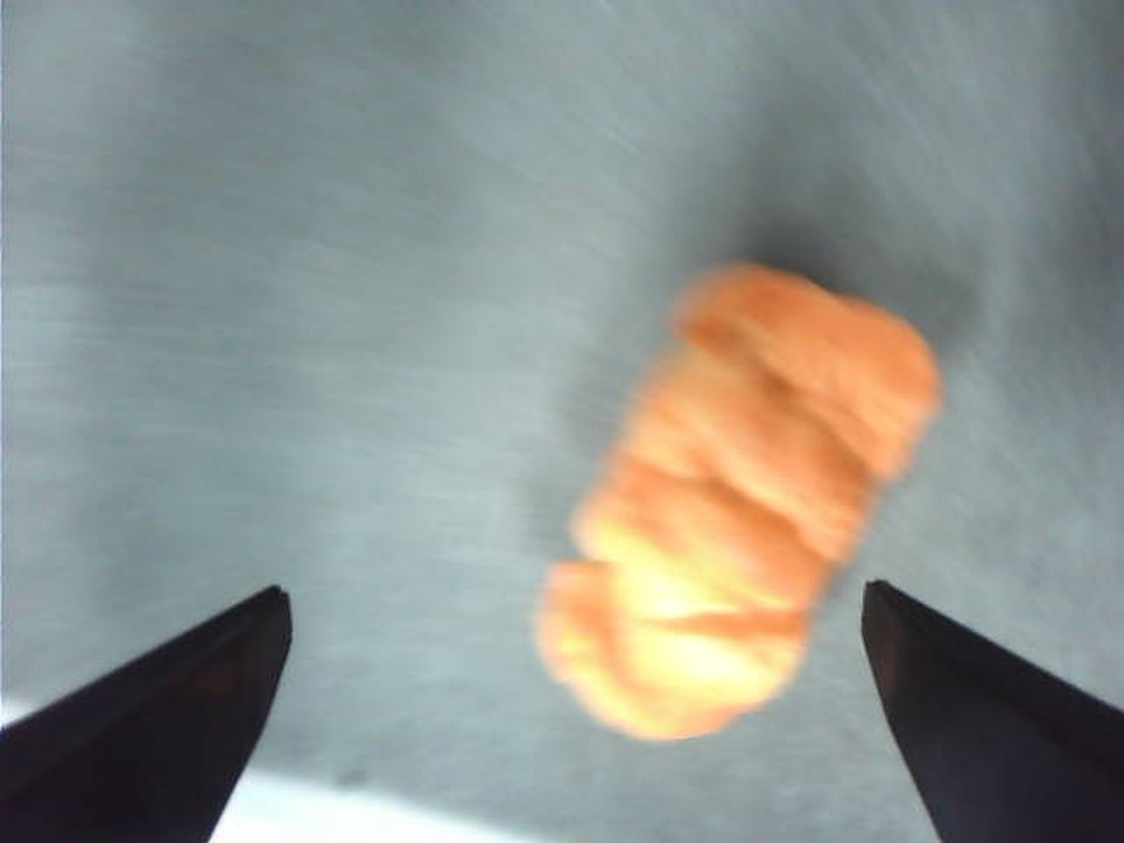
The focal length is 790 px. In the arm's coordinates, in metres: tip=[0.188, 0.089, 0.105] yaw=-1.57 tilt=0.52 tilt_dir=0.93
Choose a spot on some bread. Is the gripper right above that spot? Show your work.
Bread: at (729, 501)
Spot straight below the gripper: (674, 546)
Offset right in the picture ≈ 0.010 m
Offset up in the picture ≈ 0.011 m
Picture right, in the arm's axes = (cos(yaw), sin(yaw)) = (cos(-1.57), sin(-1.57)) = (0.001, -1.000)
Picture up, in the arm's axes = (-sin(yaw), cos(yaw)) = (1.000, 0.001)
Move = offset right * picture right + offset up * picture up = 0.010 * (0.001, -1.000) + 0.011 * (1.000, 0.001) = (0.011, -0.010) m
Goal = tip + move = (0.188, 0.089) + (0.011, -0.010) = (0.199, 0.079) m
Distance to move = sqrt(0.011^2 + (-0.010)^2) = 0.015 m
Lined up (within 0.02 m)? 0.015 < 0.02, so yes
